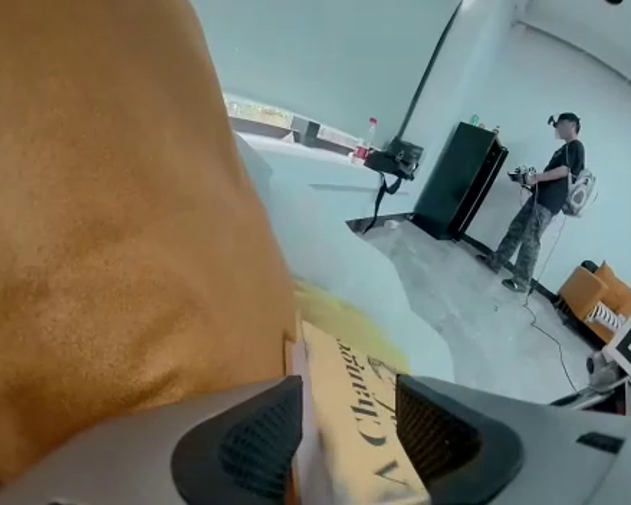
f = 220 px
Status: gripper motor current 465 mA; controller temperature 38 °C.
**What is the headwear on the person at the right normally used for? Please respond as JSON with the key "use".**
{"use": "covering and shading the head"}

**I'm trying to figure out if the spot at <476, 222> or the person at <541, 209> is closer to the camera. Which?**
The person at <541, 209>.

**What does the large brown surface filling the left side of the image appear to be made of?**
It appears to be made of leather or a leather-like material.

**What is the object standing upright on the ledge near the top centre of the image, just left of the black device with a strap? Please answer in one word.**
Bottle

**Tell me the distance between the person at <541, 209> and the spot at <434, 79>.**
Approximately 1.28 m.

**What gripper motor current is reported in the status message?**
465 mA

